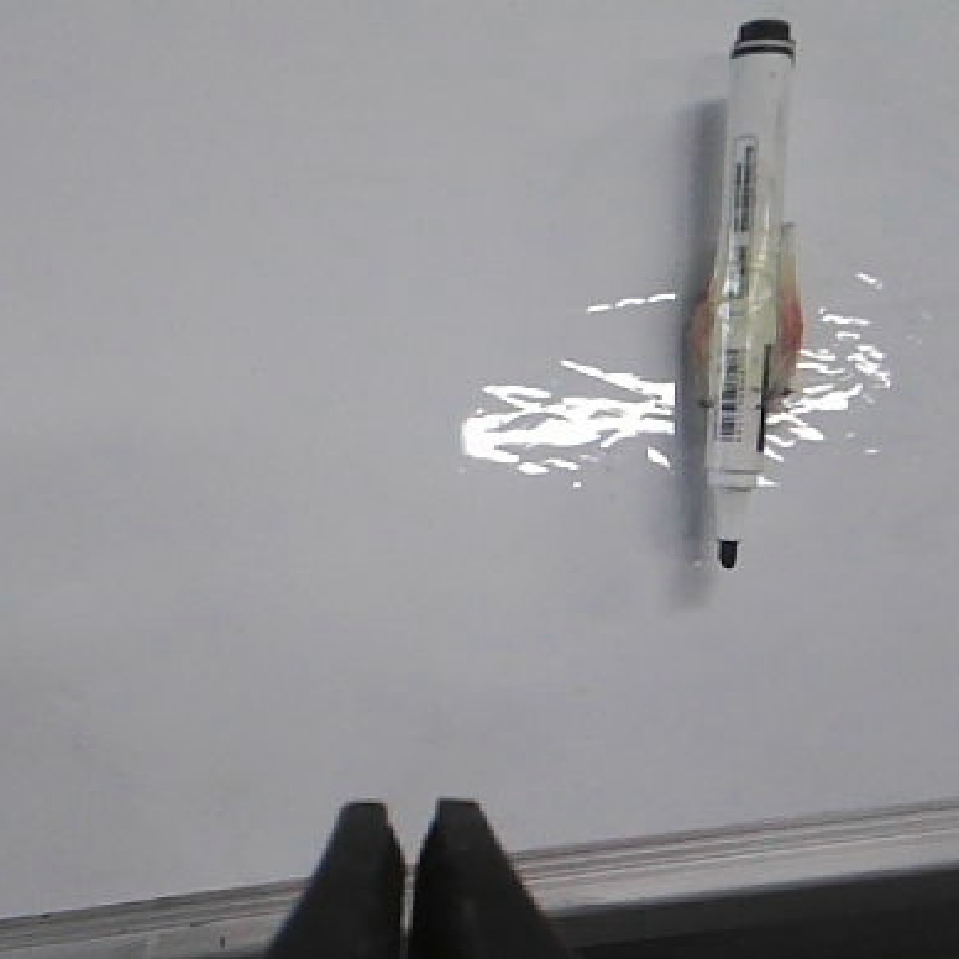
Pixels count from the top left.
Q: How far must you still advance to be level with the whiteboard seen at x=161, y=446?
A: about 8.7 inches
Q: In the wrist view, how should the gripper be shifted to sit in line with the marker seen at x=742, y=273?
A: 3.4 inches to the right, then 1.1 inches up
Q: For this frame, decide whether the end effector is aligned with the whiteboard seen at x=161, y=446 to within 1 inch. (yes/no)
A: no
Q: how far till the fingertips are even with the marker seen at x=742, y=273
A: about 8.4 inches
